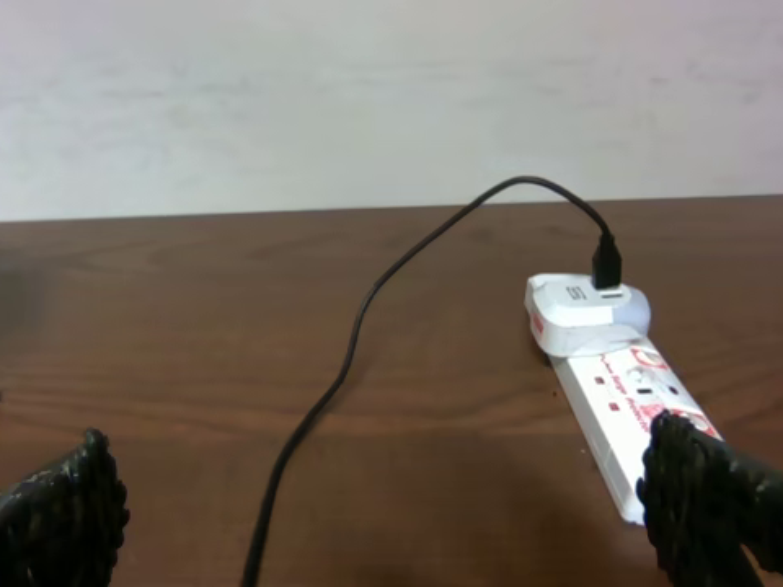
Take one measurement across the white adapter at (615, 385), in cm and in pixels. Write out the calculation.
True span ≈ 6.4 cm
Edges: (572, 407), (664, 361)
Span in the image = sqrt((664 - 572)^2 + (407 - 361)^2) = 103 px
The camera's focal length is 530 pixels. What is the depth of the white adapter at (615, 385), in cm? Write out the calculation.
Depth = focal length * true span / span in the image = 530 * 6.4 / 103 = 32.9 cm
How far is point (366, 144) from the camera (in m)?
0.585
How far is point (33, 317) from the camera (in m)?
0.456
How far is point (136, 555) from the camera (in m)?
0.261
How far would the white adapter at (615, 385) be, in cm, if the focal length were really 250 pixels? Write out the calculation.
Depth = focal length * true span / span in the image = 250 * 6.4 / 103 = 15.5 cm
